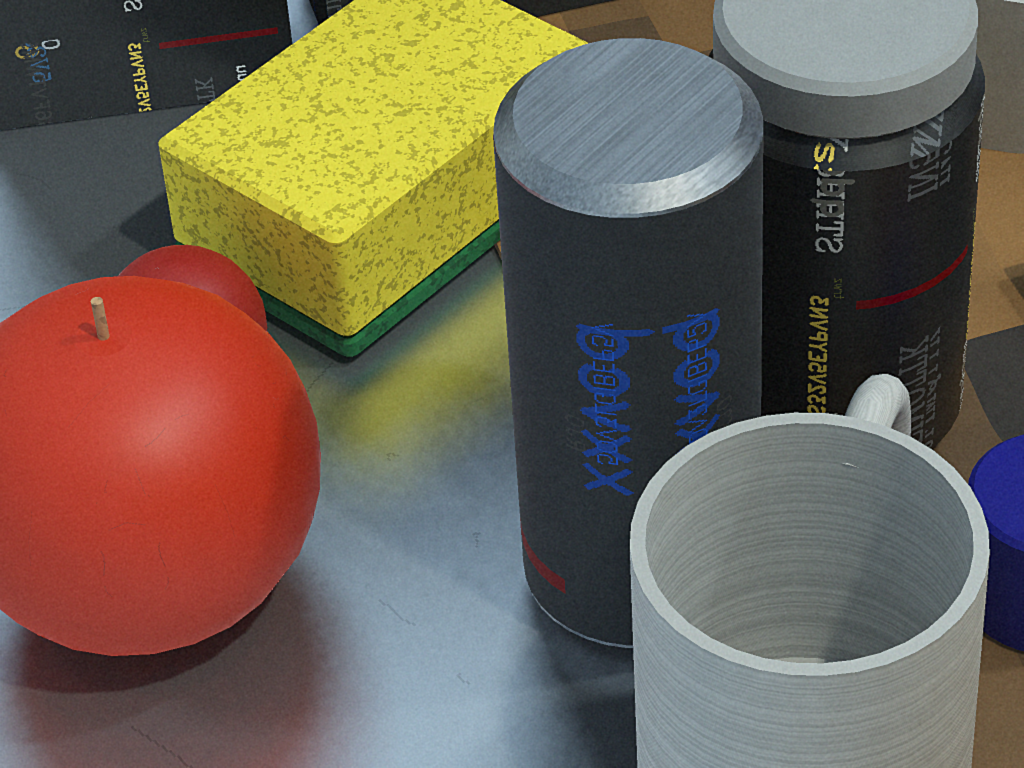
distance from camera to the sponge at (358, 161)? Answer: 742 mm.
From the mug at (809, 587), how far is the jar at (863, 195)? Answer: 84 mm.
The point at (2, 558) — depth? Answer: 648 mm.
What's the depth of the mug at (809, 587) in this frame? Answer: 654 mm.
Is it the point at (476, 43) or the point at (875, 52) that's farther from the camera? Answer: The point at (476, 43).
